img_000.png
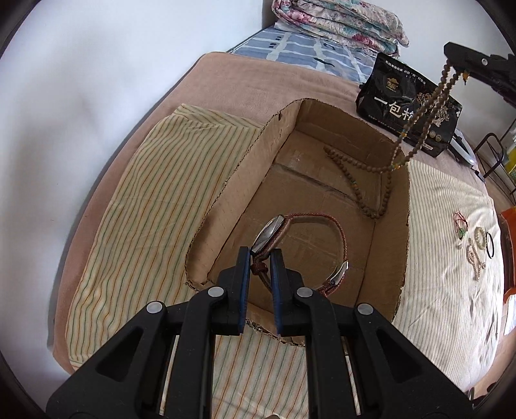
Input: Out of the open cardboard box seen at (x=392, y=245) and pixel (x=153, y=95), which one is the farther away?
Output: pixel (x=153, y=95)
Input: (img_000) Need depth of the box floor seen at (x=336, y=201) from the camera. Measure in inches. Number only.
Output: 9.1
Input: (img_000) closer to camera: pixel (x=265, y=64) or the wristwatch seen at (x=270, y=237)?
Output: wristwatch seen at (x=270, y=237)
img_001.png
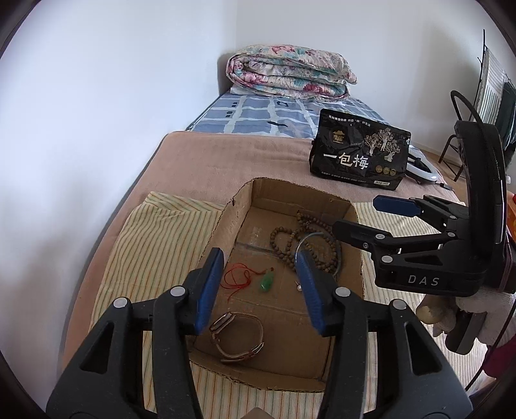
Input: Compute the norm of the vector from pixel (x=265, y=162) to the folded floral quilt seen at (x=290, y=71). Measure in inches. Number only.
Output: 31.2
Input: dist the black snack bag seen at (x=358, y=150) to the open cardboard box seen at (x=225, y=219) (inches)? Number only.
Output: 12.8
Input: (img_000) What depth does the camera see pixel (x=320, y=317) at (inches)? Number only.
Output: 2.5
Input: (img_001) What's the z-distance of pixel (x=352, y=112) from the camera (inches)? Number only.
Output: 38.4
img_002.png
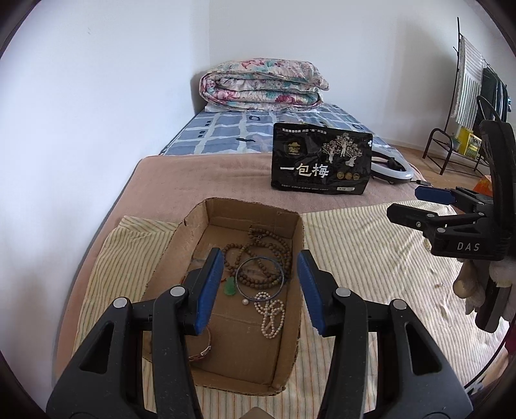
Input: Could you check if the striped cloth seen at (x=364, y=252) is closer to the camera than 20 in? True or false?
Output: true
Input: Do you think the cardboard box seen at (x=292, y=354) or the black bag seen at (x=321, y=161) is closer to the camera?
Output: cardboard box
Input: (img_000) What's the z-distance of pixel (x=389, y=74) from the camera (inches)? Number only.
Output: 10.1
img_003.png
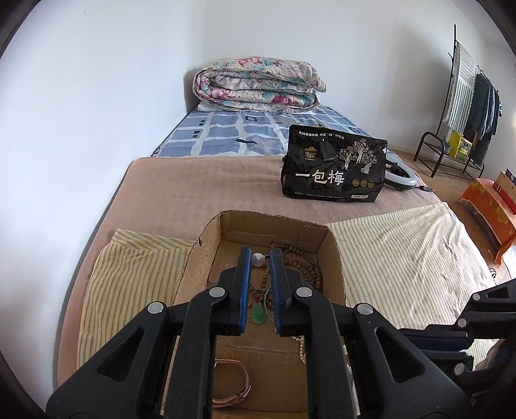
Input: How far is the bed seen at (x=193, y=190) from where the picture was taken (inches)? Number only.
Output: 16.3
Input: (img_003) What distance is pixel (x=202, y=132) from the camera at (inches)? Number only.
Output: 29.2
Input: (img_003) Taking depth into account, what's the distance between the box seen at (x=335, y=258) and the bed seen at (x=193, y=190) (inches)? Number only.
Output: 12.4
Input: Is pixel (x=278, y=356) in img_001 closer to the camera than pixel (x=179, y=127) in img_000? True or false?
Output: true
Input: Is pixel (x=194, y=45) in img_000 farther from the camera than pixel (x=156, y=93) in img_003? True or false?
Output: false
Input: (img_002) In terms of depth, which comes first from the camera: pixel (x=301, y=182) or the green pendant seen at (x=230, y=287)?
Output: green pendant seen at (x=230, y=287)
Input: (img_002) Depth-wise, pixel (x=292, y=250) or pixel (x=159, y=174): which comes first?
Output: pixel (x=292, y=250)
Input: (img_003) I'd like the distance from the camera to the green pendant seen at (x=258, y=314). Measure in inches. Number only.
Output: 8.6
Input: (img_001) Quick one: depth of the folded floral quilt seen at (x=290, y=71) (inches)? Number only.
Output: 35.9
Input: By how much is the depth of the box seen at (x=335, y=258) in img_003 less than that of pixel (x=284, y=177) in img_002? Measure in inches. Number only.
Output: 8.0
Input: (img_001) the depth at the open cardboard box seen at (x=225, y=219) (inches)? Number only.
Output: 9.9
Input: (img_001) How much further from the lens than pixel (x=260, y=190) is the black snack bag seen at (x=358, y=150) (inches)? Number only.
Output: 2.9
